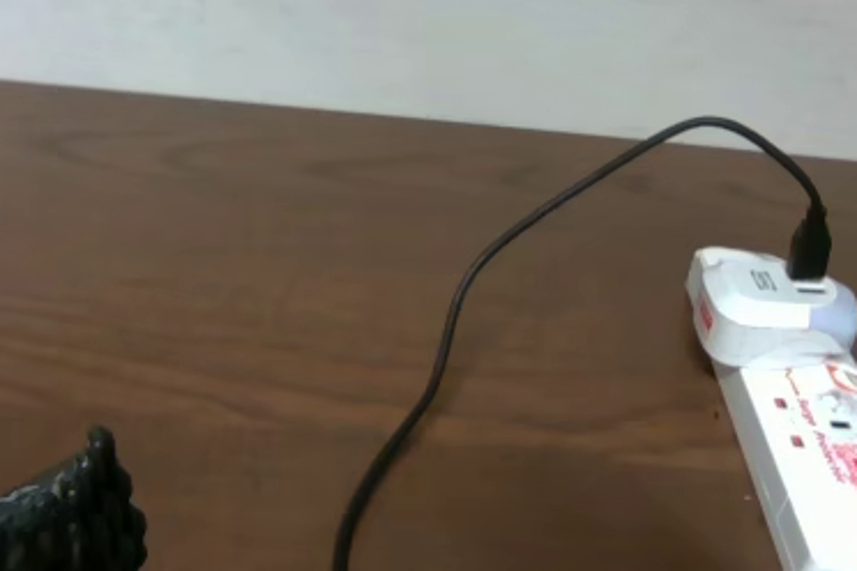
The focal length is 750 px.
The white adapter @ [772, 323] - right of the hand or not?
yes
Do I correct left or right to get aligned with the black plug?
right
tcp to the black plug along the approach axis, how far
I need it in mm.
239 mm
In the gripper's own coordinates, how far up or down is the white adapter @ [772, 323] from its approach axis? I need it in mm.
down by 99 mm
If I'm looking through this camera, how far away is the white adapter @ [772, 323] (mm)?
331 mm
